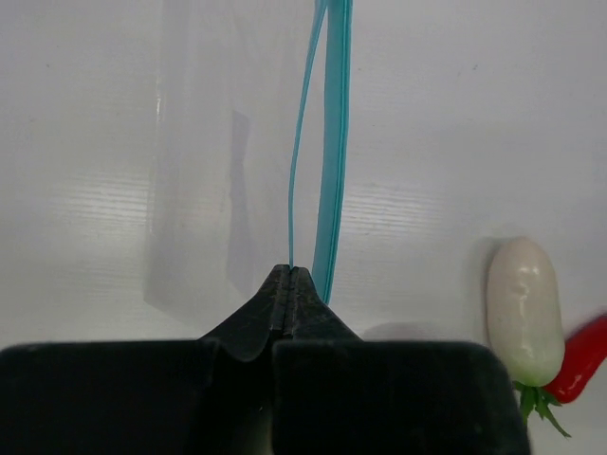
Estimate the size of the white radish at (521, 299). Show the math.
True size ≈ 12.4 cm
Edges: (513, 240), (533, 386)
Size in the image = sqrt((533 - 513)^2 + (386 - 240)^2) = 147 px
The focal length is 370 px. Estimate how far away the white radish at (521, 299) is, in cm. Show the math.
Depth = focal length * true size / size in the image = 370 * 12.4 / 147 = 31.2 cm
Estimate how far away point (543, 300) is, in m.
0.305
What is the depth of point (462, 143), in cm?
34.1
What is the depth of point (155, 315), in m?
0.292
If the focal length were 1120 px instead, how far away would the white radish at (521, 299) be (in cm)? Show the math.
Depth = focal length * true size / size in the image = 1120 * 12.4 / 147 = 94.5 cm
